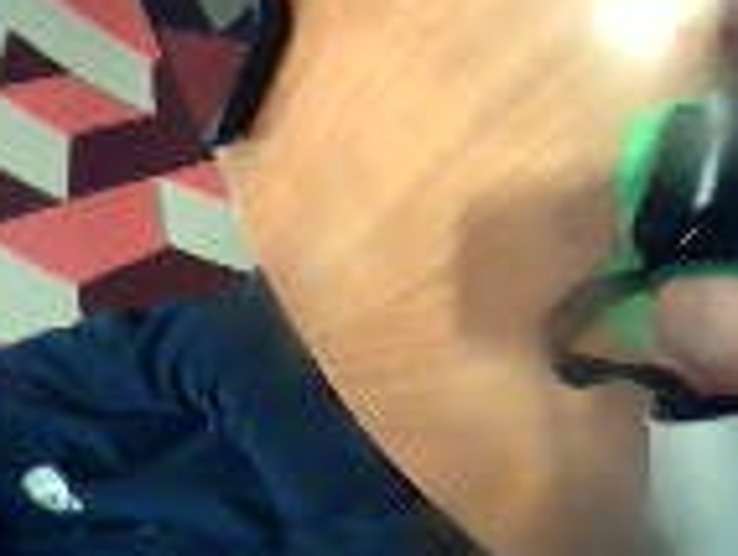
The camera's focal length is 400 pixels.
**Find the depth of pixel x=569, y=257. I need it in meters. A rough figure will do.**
The z-distance from the camera to pixel x=569, y=257 is 0.08 meters.

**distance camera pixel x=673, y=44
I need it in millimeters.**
From the viewpoint of this photo, pixel x=673, y=44 is 49 millimeters away.

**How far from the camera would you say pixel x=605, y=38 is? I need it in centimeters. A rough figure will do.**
Along the camera's viewing axis, pixel x=605, y=38 is 6 centimeters out.

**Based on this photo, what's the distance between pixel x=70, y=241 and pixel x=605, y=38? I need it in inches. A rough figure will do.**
A straight line from pixel x=70, y=241 to pixel x=605, y=38 would be 51 inches long.

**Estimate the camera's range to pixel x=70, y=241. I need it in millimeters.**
Along the camera's viewing axis, pixel x=70, y=241 is 1013 millimeters out.

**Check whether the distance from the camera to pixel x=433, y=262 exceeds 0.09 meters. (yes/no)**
yes

